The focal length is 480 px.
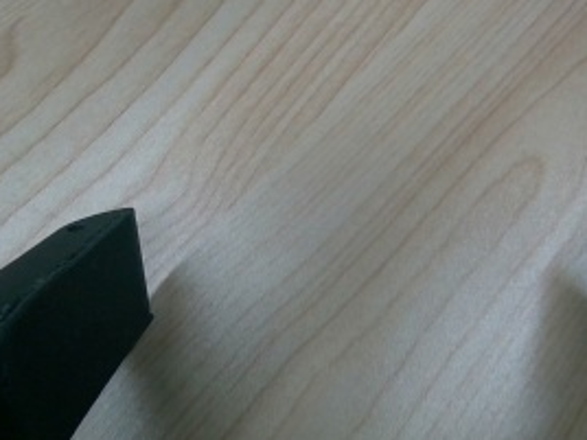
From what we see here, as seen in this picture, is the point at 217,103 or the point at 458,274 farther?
the point at 217,103

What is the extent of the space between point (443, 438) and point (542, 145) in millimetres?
70

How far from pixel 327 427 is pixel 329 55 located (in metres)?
0.089

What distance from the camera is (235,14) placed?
0.132 m

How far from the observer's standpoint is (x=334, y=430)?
0.087 m

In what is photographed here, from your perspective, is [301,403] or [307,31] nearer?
[301,403]

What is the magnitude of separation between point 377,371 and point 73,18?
0.123 m

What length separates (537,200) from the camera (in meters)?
0.103

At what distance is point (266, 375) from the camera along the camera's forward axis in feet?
0.303

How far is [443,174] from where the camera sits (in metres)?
0.107

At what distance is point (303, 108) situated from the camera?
4.64 inches

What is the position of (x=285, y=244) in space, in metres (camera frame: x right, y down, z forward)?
(-0.001, 0.005, 0.103)

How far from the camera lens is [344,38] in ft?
0.414

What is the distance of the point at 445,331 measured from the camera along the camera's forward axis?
0.093 meters

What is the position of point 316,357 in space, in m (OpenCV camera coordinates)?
(0.005, 0.027, 0.093)

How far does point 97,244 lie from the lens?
75 mm

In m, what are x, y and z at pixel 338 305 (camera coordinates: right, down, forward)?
(0.009, 0.017, 0.097)

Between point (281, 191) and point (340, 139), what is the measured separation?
1.9cm

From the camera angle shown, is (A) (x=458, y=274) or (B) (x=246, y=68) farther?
(B) (x=246, y=68)

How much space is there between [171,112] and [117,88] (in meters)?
0.017

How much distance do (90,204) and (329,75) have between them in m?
0.065
